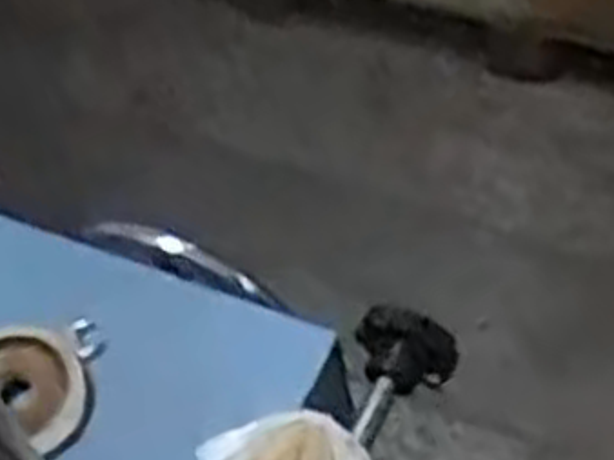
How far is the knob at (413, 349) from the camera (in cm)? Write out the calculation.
Opposite edges: (356, 340), (456, 340)
Real size ≈ 5.7 cm
Size in the image = 456 - 356 = 100 px
Focal length ≈ 1390 px
Depth = focal length × real size / size in the image = 1390 × 5.7 / 100 = 79.2 cm
